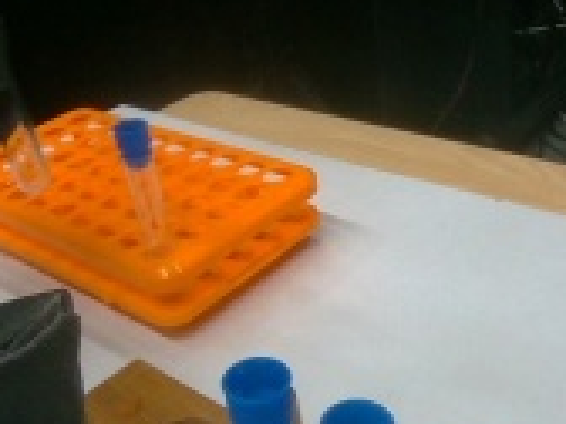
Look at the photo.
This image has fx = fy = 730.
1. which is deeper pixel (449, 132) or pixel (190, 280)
pixel (449, 132)
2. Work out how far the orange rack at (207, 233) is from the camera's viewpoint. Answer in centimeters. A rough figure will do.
39 centimeters
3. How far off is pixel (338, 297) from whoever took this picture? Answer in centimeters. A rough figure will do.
40 centimeters
